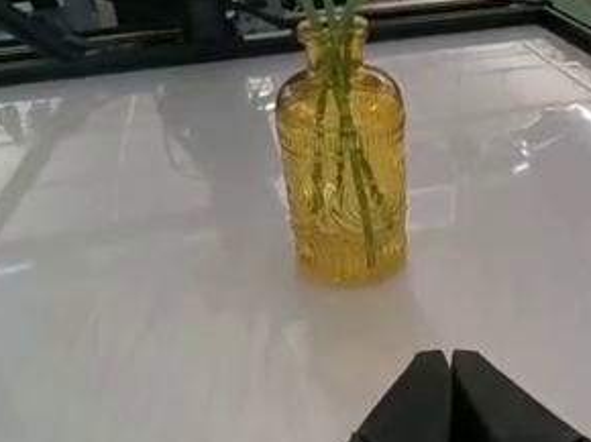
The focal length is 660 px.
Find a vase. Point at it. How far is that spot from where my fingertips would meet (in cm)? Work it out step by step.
Where the fingertips would meet: pixel (452, 382), depth ≈ 10.9 cm
Vase: pixel (341, 111), depth ≈ 31.1 cm
Forward = object depth − fingertip depth = 31.1 − 10.9 = 20.2 cm
Right of the fingertips ≈ -3.3 cm
Down from the fingertips ≈ -9.4 cm
Total distance = √(forward² + right² + down²) = √(20.2² + (-3.3)² + (-9.4)²) = 22.5 cm
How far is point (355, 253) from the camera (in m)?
0.344
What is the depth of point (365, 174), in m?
0.326
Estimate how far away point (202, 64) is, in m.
0.665
